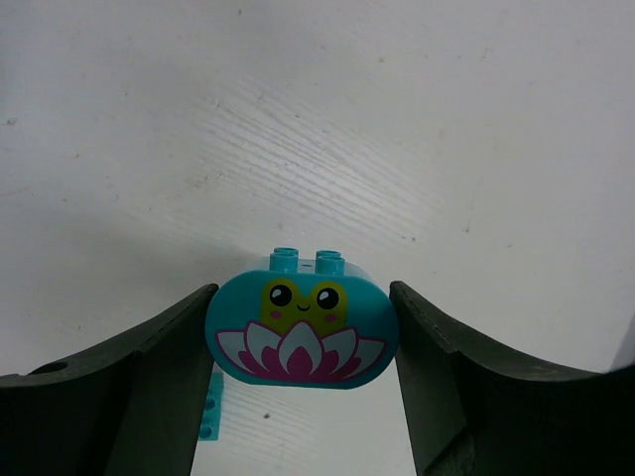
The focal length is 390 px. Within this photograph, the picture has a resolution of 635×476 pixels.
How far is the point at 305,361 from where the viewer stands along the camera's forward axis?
0.417ft

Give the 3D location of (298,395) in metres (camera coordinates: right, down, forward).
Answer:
(-0.013, 0.097, 0.246)

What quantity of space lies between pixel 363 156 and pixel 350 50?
64 millimetres

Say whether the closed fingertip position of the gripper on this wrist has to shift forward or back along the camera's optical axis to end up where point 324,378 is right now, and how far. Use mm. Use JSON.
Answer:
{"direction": "back", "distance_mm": 20}

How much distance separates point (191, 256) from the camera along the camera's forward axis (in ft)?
0.73

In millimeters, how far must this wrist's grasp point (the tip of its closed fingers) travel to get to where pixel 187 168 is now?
113

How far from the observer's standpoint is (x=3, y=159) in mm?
193

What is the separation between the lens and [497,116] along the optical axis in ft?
0.88

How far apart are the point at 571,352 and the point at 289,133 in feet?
0.90

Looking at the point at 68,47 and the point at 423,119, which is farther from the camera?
the point at 423,119

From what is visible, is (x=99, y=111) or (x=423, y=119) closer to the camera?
(x=99, y=111)

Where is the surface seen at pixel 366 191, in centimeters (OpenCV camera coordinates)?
(2.9, -3.1, 24.6)

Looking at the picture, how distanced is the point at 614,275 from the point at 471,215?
5.72 inches

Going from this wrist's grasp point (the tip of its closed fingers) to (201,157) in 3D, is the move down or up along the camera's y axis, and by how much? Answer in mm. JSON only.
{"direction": "up", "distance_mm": 66}

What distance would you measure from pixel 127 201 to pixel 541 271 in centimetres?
28.3

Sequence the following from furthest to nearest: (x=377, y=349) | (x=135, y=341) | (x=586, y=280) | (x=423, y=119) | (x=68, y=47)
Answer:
1. (x=586, y=280)
2. (x=423, y=119)
3. (x=68, y=47)
4. (x=377, y=349)
5. (x=135, y=341)

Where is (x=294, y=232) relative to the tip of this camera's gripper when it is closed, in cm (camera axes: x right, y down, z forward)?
(-1.0, -2.4, 8.7)

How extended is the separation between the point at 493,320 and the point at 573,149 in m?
0.14

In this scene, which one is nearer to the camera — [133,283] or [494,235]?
[133,283]

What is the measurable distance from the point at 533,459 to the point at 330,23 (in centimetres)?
23.8

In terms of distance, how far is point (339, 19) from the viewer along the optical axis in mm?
231

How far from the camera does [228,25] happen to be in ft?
0.71

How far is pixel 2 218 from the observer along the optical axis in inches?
7.68

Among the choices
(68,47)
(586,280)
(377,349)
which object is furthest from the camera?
(586,280)

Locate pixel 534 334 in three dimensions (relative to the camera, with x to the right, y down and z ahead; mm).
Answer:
(162, 71, 293)

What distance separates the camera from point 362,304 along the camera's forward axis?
0.412 ft

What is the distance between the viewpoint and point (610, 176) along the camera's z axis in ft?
0.98
